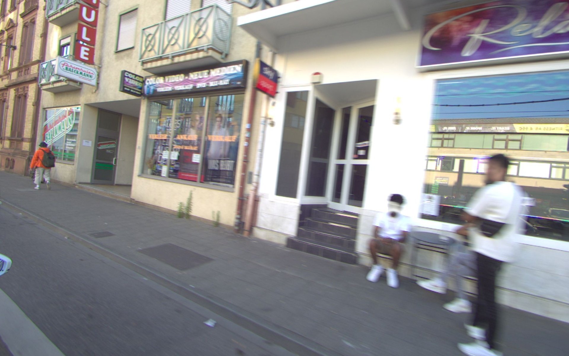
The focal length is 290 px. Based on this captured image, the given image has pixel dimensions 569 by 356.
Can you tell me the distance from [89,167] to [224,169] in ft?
25.4

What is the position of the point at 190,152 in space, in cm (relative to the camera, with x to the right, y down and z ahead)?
(-276, -92, 843)

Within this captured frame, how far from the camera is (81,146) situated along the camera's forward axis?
38.0 ft

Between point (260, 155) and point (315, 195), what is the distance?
147cm

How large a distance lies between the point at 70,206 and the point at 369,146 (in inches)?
319

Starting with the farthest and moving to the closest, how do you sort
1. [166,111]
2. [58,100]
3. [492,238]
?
[58,100], [166,111], [492,238]

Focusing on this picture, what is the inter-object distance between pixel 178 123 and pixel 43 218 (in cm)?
403

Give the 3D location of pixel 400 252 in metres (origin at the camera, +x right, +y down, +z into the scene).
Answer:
(1.56, 0.88, 4.00)

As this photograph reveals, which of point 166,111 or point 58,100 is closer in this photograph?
point 166,111

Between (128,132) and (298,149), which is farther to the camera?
(128,132)

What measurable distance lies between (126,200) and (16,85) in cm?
1253

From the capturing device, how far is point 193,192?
25.0 ft

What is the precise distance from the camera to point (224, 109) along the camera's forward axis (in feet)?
25.4

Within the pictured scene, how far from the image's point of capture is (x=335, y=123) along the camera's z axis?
22.1ft

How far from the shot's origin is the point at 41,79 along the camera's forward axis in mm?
12740

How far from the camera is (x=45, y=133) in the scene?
14.1 meters

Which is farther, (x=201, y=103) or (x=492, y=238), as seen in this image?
(x=201, y=103)

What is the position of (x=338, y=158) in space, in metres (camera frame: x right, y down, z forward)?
(1.25, -0.63, 6.92)

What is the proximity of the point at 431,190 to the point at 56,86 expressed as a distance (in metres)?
14.3

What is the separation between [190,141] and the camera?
7.98 meters

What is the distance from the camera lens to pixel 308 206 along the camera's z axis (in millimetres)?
6105

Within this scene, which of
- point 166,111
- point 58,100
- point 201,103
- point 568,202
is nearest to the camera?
point 568,202

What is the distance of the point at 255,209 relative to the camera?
637 centimetres
